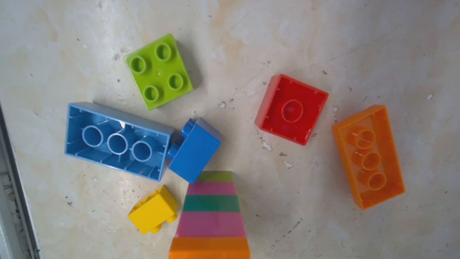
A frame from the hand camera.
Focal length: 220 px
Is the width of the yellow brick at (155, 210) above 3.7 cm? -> No
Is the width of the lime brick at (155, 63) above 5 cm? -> No
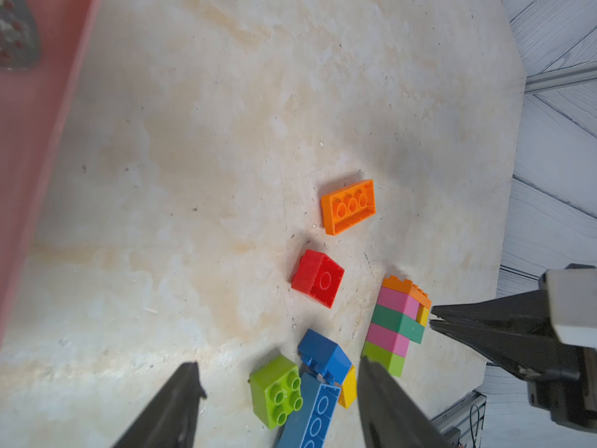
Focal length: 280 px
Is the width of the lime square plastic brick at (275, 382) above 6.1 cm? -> No
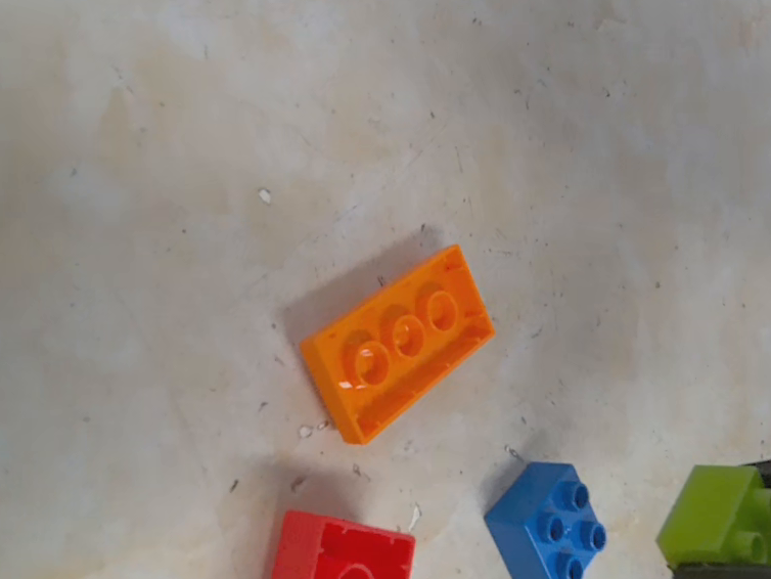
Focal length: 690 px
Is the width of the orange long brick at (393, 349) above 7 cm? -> No
